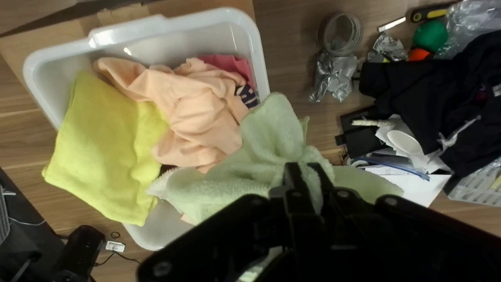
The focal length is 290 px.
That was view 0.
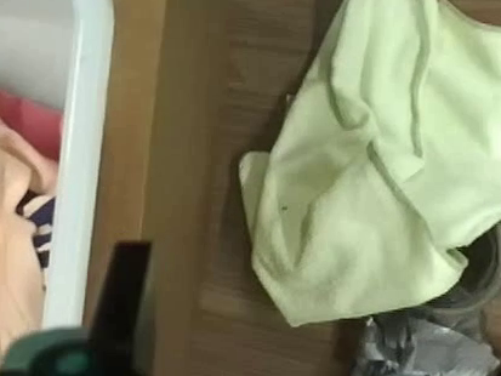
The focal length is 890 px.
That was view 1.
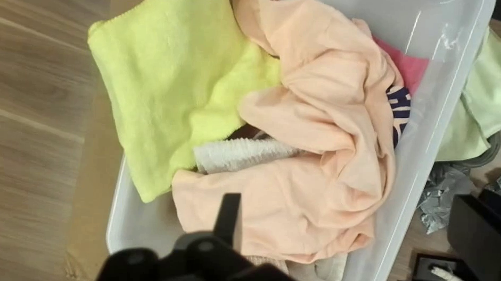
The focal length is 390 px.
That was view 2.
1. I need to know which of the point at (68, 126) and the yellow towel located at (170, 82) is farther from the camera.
The point at (68, 126)
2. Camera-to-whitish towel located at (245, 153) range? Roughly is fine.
36 centimetres
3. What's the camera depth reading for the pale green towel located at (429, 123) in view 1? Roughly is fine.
67 centimetres
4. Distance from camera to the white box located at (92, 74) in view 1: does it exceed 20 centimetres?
Yes
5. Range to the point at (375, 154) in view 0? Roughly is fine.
82 centimetres
